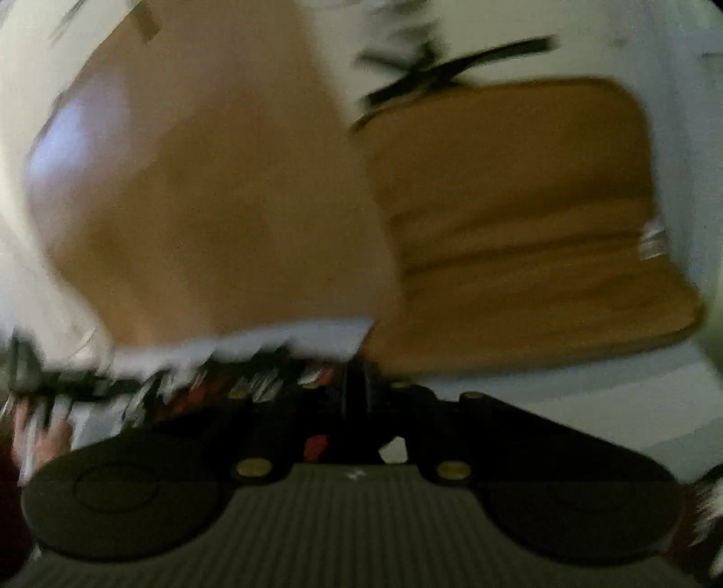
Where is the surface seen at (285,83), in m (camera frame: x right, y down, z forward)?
(-0.066, -0.201, 0.270)

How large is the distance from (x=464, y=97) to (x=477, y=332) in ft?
0.690

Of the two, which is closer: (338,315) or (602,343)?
(602,343)

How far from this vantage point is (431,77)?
0.243m

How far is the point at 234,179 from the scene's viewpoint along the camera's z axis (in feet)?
1.096

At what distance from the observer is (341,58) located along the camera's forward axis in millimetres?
250

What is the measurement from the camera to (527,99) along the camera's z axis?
22.1 cm

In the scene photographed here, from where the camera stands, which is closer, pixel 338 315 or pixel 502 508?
pixel 502 508

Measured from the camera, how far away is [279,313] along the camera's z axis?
16.43 inches

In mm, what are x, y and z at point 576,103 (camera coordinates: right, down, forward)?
(189, -164, 207)

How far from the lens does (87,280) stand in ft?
1.729

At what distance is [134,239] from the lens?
1.403ft

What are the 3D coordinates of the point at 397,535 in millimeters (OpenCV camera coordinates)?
(6, 36, 41)

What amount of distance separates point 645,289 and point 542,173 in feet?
0.499

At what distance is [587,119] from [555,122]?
3.3cm

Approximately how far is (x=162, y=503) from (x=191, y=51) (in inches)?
16.06

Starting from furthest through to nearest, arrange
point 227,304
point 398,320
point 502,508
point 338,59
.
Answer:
point 227,304, point 398,320, point 338,59, point 502,508

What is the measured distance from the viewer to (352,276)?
0.344 meters

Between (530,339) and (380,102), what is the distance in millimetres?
245

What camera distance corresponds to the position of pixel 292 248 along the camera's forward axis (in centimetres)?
35.6

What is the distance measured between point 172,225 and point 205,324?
15.7cm

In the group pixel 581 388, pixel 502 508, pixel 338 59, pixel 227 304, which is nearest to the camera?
pixel 502 508
